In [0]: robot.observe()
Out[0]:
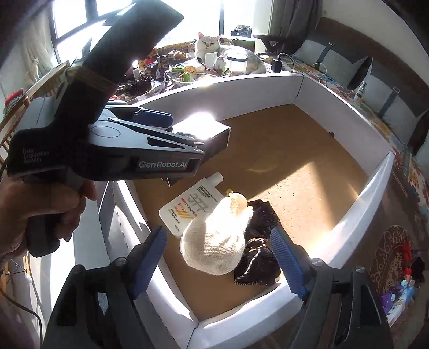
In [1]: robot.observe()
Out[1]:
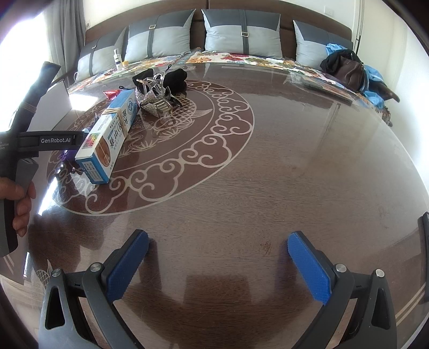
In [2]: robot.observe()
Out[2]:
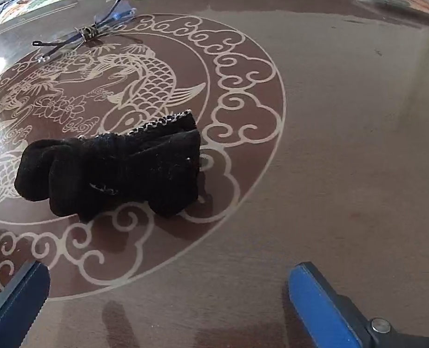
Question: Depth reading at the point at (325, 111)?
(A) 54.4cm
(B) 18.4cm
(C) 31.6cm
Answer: B

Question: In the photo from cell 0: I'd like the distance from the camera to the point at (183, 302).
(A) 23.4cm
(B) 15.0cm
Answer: B

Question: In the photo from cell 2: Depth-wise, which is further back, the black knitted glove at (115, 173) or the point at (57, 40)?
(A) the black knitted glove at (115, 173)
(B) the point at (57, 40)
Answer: B

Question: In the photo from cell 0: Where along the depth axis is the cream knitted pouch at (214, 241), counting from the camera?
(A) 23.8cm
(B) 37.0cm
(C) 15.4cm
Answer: C

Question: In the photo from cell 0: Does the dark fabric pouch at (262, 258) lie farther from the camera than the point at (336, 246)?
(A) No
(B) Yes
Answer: B

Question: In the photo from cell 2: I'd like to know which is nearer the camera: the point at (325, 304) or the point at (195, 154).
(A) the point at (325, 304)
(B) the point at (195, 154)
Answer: A

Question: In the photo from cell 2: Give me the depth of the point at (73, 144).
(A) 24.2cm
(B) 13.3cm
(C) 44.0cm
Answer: B

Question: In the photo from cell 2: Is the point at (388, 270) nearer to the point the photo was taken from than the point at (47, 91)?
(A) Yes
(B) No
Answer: A

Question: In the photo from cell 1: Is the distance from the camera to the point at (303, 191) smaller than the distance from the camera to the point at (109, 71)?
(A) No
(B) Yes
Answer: B

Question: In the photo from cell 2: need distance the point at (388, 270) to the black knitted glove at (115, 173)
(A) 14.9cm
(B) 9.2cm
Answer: A

